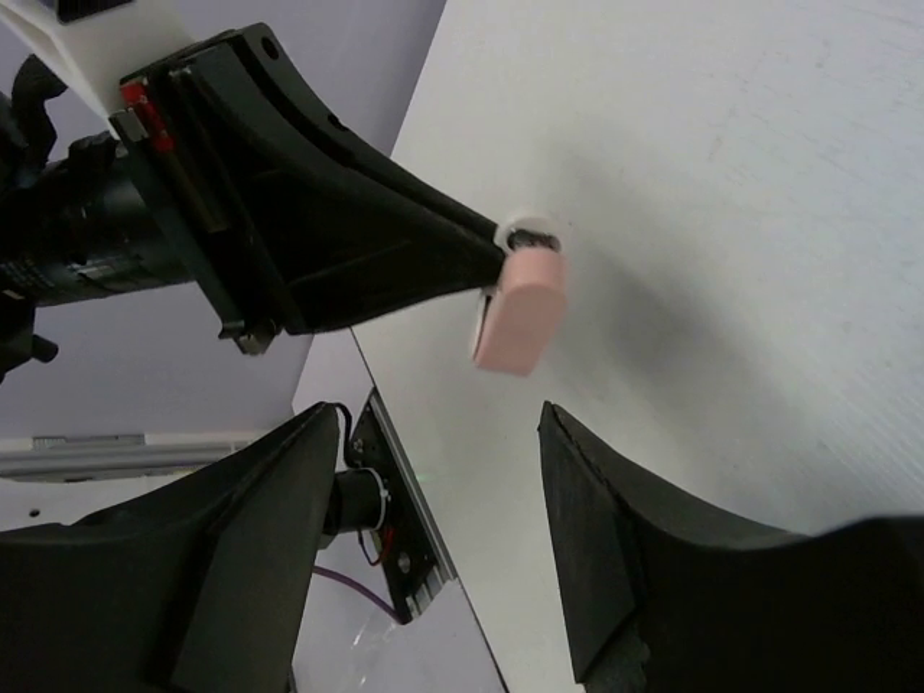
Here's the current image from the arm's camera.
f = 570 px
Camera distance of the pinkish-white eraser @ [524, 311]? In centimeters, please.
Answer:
Somewhere near 18.5 centimeters.
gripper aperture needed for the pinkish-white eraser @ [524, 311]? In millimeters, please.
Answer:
24 millimeters, roughly.
